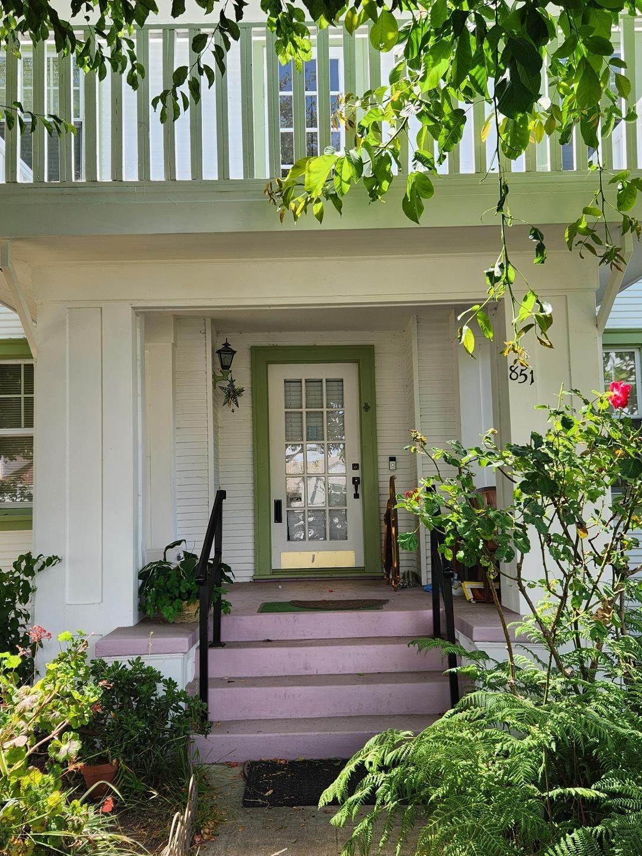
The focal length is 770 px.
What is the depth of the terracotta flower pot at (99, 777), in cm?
384.4
